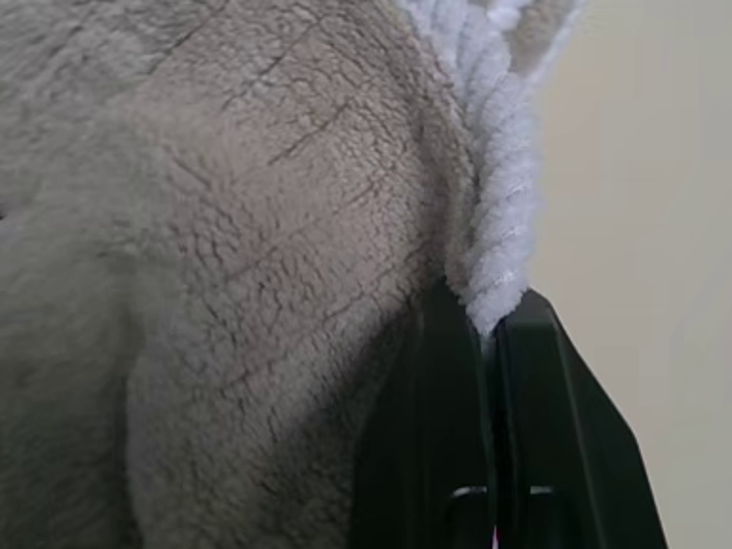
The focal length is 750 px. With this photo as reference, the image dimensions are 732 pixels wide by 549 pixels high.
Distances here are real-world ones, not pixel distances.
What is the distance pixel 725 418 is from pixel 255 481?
6.93 inches

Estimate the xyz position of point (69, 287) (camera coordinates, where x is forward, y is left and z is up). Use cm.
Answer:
(13.6, 5.2, -0.2)

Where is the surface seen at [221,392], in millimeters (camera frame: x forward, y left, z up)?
(127, 24, -20)

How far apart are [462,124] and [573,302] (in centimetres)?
10.3

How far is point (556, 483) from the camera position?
8.0cm

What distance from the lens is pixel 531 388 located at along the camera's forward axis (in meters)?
0.09

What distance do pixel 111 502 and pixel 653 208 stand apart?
0.16 m

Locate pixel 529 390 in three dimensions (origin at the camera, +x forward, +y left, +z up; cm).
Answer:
(9.3, -2.0, -1.4)

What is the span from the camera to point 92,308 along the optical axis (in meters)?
0.14

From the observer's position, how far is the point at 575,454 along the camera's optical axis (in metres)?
0.08

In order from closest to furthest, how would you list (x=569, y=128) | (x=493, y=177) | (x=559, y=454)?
1. (x=559, y=454)
2. (x=493, y=177)
3. (x=569, y=128)

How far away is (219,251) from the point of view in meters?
0.13

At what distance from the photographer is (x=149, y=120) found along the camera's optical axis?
0.13 meters

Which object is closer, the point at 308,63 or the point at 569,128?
the point at 308,63

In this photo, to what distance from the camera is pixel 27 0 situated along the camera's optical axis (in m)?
0.13

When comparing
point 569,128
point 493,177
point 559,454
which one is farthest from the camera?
point 569,128

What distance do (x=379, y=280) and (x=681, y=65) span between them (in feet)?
0.45

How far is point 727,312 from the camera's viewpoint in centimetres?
23.2

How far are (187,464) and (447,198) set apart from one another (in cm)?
6.4

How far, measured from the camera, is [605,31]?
7.65 inches

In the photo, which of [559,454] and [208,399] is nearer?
[559,454]

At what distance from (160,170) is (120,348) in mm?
33

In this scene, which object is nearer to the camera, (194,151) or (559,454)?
(559,454)
